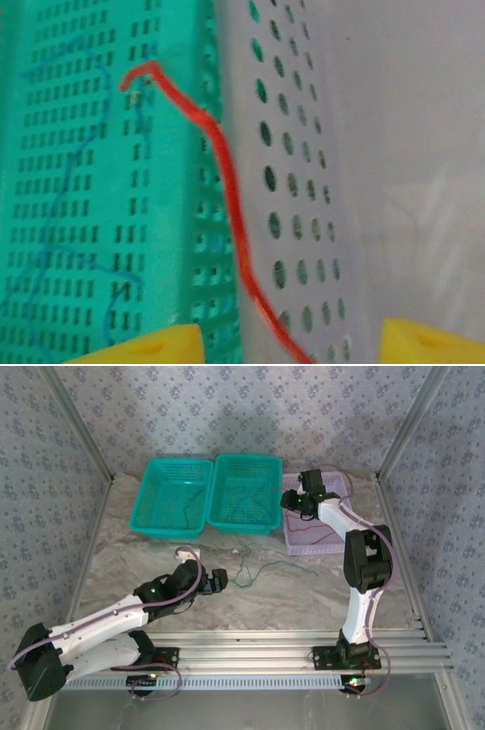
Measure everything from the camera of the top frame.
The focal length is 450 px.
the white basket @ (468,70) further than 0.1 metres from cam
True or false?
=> True.
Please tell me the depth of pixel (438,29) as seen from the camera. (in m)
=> 0.18
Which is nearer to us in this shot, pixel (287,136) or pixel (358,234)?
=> pixel (287,136)
